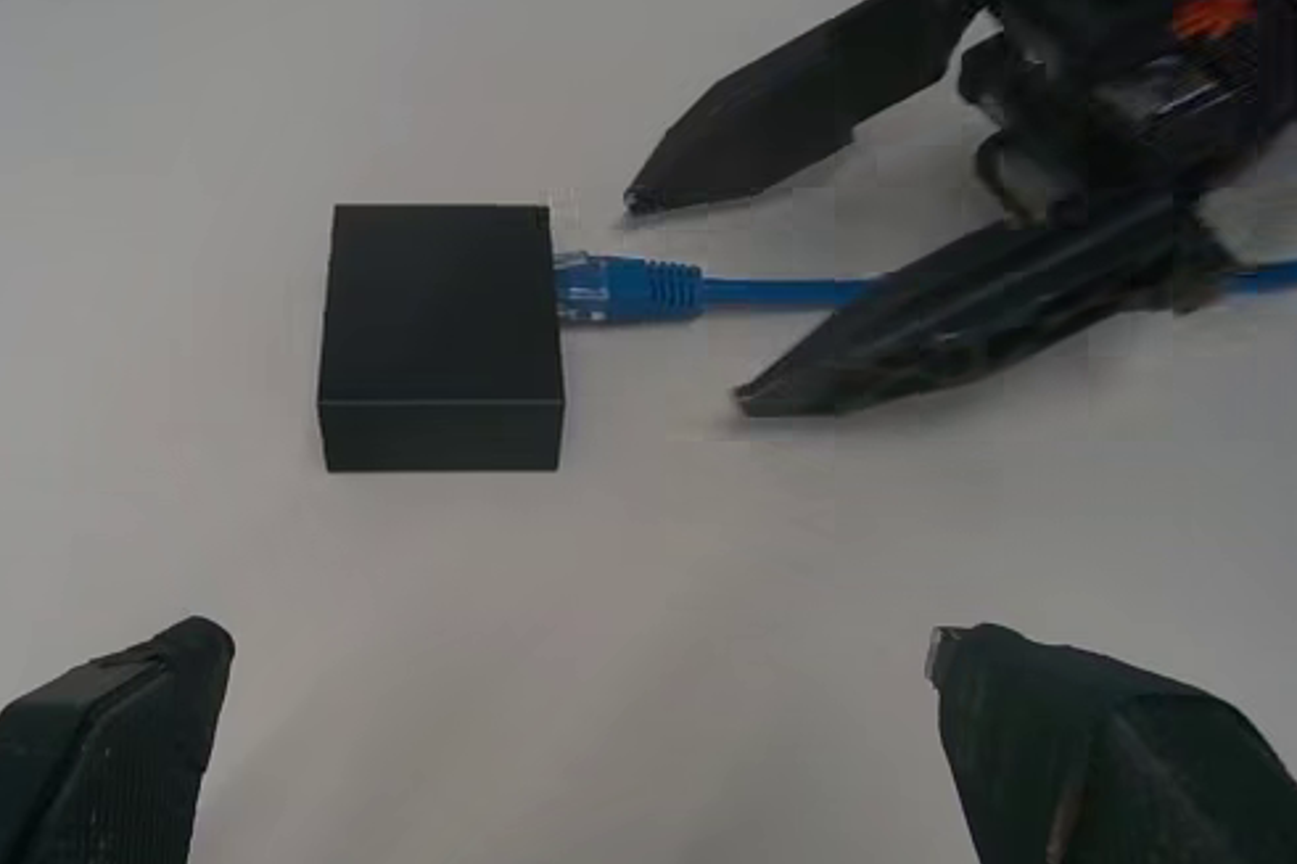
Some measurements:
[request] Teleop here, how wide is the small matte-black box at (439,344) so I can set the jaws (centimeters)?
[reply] 4.3
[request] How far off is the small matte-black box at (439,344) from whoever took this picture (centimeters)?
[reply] 19.2
